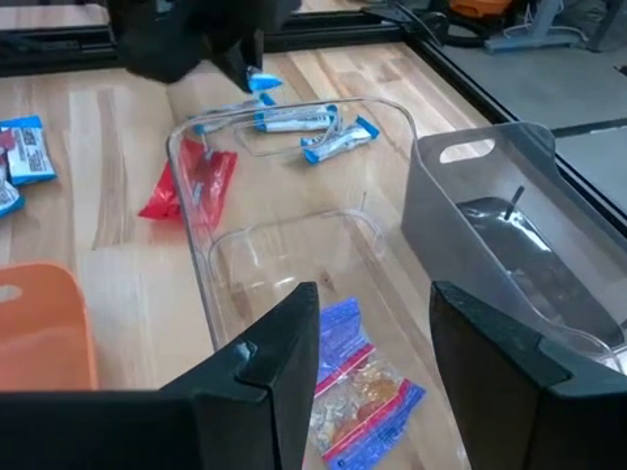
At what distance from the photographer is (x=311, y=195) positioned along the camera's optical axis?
0.39 m

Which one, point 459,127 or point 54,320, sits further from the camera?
point 459,127

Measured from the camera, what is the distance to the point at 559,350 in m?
0.07

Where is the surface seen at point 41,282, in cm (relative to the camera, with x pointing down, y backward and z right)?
(2.8, -26.2, -16.0)

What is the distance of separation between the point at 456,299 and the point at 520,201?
13.57 inches

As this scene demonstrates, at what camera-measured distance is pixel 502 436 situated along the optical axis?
0.228ft

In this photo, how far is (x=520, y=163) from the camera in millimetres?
373

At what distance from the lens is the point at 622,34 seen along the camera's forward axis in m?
2.67

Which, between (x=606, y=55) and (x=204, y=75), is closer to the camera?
(x=204, y=75)

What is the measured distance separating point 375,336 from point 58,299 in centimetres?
20.6

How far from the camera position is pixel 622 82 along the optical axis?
2395mm

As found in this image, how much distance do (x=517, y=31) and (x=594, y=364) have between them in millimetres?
3128

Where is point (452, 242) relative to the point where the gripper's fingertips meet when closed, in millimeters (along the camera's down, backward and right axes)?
(-13, -180, 78)

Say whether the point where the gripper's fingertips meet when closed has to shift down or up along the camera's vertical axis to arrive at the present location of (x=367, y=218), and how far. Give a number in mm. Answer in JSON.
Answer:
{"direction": "up", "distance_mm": 33}

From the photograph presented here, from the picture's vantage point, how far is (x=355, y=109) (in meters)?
0.49

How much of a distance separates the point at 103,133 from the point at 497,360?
0.45 meters

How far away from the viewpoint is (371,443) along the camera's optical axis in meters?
0.24

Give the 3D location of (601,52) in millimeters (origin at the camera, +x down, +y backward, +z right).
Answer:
(-1209, -2651, 1911)

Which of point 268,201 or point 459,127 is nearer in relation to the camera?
point 268,201

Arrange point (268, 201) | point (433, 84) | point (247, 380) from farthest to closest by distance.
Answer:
1. point (433, 84)
2. point (268, 201)
3. point (247, 380)

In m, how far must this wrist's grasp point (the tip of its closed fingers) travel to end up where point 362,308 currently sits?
0.21

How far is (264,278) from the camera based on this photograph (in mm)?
330

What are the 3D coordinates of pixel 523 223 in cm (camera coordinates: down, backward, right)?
(-1.0, -38.0, 19.5)

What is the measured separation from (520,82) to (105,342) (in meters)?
2.56

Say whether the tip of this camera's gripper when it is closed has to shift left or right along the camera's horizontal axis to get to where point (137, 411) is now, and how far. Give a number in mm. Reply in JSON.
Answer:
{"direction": "left", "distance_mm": 33}

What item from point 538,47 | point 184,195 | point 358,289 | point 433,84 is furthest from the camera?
point 538,47

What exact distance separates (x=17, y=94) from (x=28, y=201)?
172 mm
